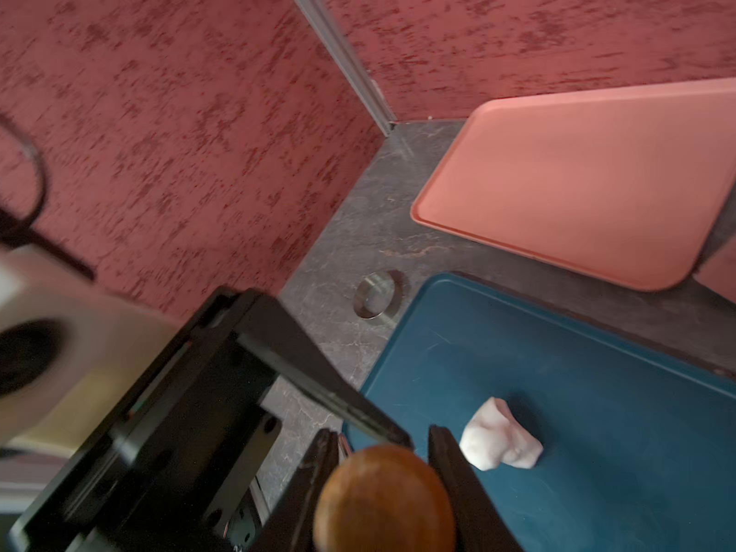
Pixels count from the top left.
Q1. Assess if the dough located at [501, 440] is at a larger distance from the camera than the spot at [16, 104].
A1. No.

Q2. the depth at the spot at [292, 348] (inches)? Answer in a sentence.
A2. The depth of the spot at [292, 348] is 5.0 inches.

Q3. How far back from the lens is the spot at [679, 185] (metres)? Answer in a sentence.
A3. The estimated depth of the spot at [679, 185] from the camera is 0.325 metres.

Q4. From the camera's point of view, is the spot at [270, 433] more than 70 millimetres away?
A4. Yes.

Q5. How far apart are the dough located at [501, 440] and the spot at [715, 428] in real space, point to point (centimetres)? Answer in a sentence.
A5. Going straight from the dough located at [501, 440] to the spot at [715, 428] covers 16.0 centimetres.

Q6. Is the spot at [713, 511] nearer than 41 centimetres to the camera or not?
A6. Yes.

